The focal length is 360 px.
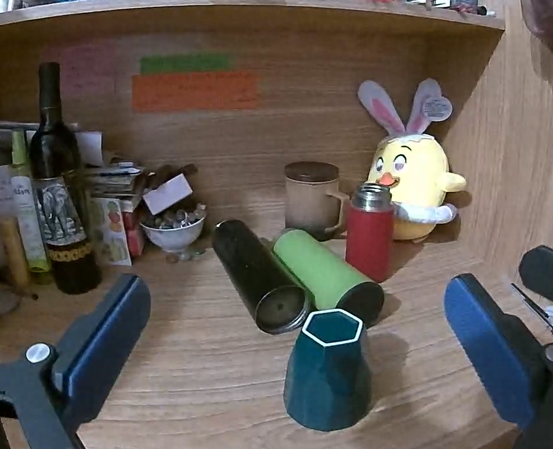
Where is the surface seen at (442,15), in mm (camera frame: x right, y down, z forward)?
(205, -254, 350)

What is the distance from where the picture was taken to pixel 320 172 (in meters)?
0.561

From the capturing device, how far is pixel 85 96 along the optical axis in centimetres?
50.2

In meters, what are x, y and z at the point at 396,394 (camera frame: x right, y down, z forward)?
(0.105, 0.159, 0.287)

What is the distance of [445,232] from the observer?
594 mm

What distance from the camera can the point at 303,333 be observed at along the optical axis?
253 millimetres

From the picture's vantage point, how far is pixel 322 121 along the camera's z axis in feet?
1.970

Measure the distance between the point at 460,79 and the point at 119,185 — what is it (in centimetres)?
55.5

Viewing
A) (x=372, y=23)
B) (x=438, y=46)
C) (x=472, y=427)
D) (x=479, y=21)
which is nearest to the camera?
(x=472, y=427)

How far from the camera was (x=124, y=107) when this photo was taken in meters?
0.526

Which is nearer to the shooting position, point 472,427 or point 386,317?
point 472,427

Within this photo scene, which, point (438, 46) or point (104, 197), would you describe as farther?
point (438, 46)

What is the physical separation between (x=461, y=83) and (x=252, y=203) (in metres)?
0.418

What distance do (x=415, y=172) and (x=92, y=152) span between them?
1.551 ft

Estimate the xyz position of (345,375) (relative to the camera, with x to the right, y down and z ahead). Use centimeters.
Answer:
(4.8, 11.1, 24.1)

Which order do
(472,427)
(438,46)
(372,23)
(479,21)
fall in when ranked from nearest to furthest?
(472,427)
(479,21)
(372,23)
(438,46)

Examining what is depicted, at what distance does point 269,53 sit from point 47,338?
0.527m

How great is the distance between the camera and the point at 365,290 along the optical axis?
0.359 meters

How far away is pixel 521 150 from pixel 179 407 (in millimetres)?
504

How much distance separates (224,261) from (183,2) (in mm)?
315

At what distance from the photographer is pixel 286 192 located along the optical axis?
0.582m

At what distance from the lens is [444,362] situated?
1.039 feet
